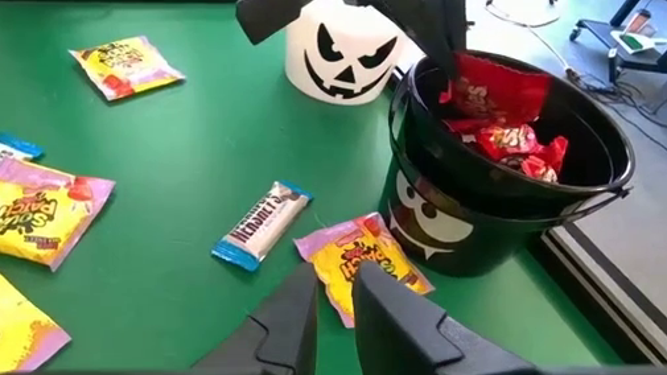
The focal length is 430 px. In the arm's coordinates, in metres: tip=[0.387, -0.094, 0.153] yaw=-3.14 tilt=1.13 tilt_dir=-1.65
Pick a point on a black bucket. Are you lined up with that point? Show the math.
Black bucket: pixel (597, 170)
Going straight down, the gripper lands: below the image
Error right in the image ≈ 0.200 m
Error up in the image ≈ 0.154 m
Image right, in the arm's axes = (cos(yaw), sin(yaw)) = (cos(-3.14), sin(-3.14)) = (-1.000, -0.002)
Image up, in the arm's axes = (-sin(yaw), cos(yaw)) = (0.002, -1.000)
Move = error right × image right + error up × image up = 0.200 × (-1.000, -0.002) + 0.154 × (0.002, -1.000) = (-0.200, -0.154) m
Target = tip + move = (0.387, -0.094) + (-0.200, -0.154) = (0.187, -0.248) m
Distance to move = √((-0.200)² + (-0.154)²) = 0.252 m
Lined up (within 0.02 m)? 0.252 ≥ 0.02, so no
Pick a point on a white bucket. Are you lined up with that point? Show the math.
White bucket: pixel (345, 40)
Going straight down, the gripper lands: below the image
Error right in the image ≈ 0.044 m
Error up in the image ≈ 0.315 m
Image right, in the arm's axes = (cos(yaw), sin(yaw)) = (cos(-3.14), sin(-3.14)) = (-1.000, -0.002)
Image up, in the arm's axes = (-sin(yaw), cos(yaw)) = (0.002, -1.000)
Move = error right × image right + error up × image up = 0.044 × (-1.000, -0.002) + 0.315 × (0.002, -1.000) = (-0.043, -0.315) m
Target = tip + move = (0.387, -0.094) + (-0.043, -0.315) = (0.344, -0.409) m
Distance to move = √((-0.043)² + (-0.315)²) = 0.318 m
Lined up (within 0.02 m)? 0.318 ≥ 0.02, so no
